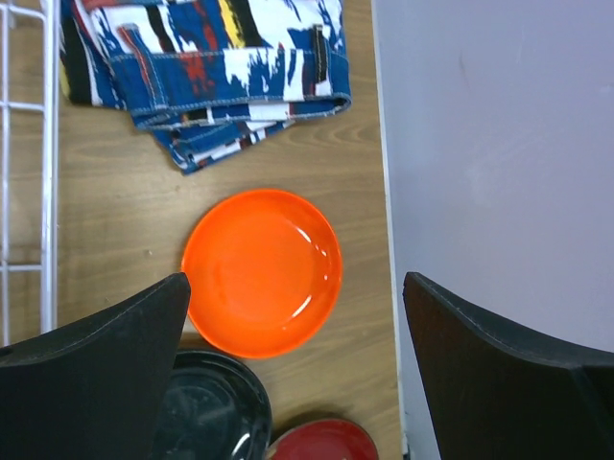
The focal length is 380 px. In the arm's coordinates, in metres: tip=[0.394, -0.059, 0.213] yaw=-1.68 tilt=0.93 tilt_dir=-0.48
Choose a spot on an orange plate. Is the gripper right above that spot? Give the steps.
Orange plate: pixel (261, 264)
Spot straight below the gripper: (204, 251)
Offset right in the image ≈ 0.052 m
Offset up in the image ≈ -0.013 m
Image right, in the arm's axes = (cos(yaw), sin(yaw)) = (cos(-1.68), sin(-1.68)) = (-0.109, -0.994)
Image up, in the arm's axes = (-sin(yaw), cos(yaw)) = (0.994, -0.109)
Move = offset right * image right + offset up * image up = 0.052 * (-0.109, -0.994) + (-0.013) * (0.994, -0.109) = (-0.019, -0.050) m
Goal = tip + move = (0.394, -0.059) + (-0.019, -0.050) = (0.375, -0.109) m
Length of the move = sqrt((-0.019)^2 + (-0.050)^2) = 0.053 m
Lined up (within 0.02 m)? 0.053 >= 0.02, so no
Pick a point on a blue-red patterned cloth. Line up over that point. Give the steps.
Blue-red patterned cloth: pixel (212, 76)
Spot straight below the gripper: (204, 251)
Offset right in the image ≈ 0.000 m
Offset up in the image ≈ 0.135 m
Image right, in the arm's axes = (cos(yaw), sin(yaw)) = (cos(-1.68), sin(-1.68)) = (-0.109, -0.994)
Image up, in the arm's axes = (-sin(yaw), cos(yaw)) = (0.994, -0.109)
Move = offset right * image right + offset up * image up = 0.000 * (-0.109, -0.994) + 0.135 * (0.994, -0.109) = (0.134, -0.015) m
Goal = tip + move = (0.394, -0.059) + (0.134, -0.015) = (0.528, -0.074) m
Length of the move = sqrt(0.134^2 + (-0.015)^2) = 0.135 m
Lined up before moving (within 0.02 m)? 0.135 >= 0.02, so no
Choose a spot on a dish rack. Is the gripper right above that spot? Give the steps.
Dish rack: pixel (48, 14)
Spot straight below the gripper: (204, 251)
Offset right in the image ≈ -0.105 m
Offset up in the image ≈ 0.165 m
Image right, in the arm's axes = (cos(yaw), sin(yaw)) = (cos(-1.68), sin(-1.68)) = (-0.109, -0.994)
Image up, in the arm's axes = (-sin(yaw), cos(yaw)) = (0.994, -0.109)
Move = offset right * image right + offset up * image up = -0.105 * (-0.109, -0.994) + 0.165 * (0.994, -0.109) = (0.175, 0.086) m
Goal = tip + move = (0.394, -0.059) + (0.175, 0.086) = (0.569, 0.027) m
Length of the move = sqrt(0.175^2 + 0.086^2) = 0.195 m
Lined up (within 0.02 m)? 0.195 >= 0.02, so no
